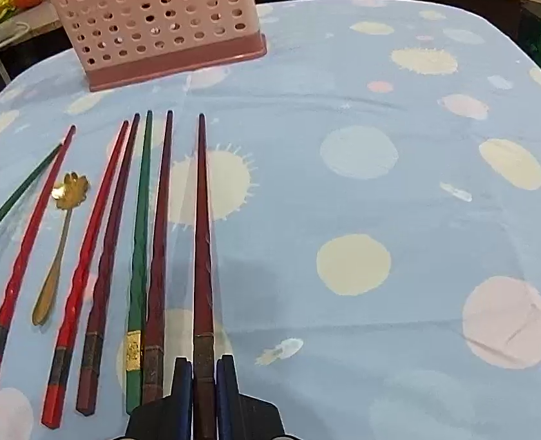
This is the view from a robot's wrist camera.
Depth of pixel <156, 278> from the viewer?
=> 19.0 cm.
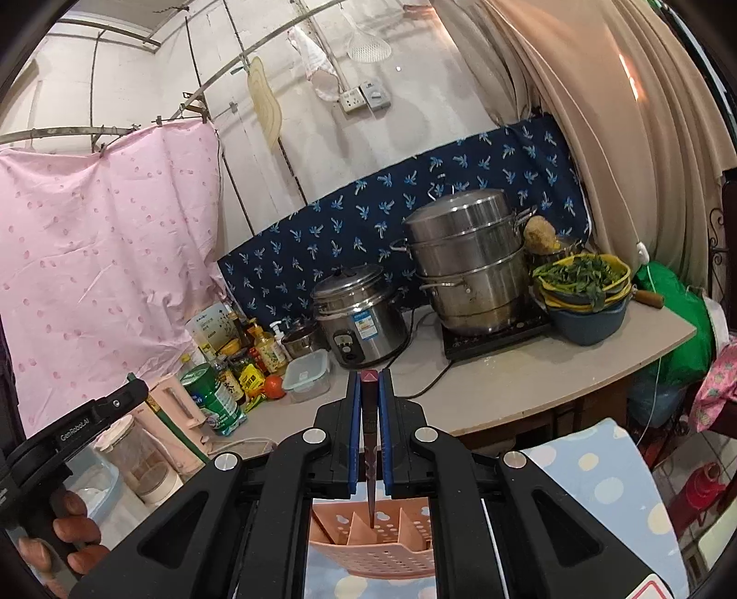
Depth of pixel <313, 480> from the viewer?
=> 6.4 cm.
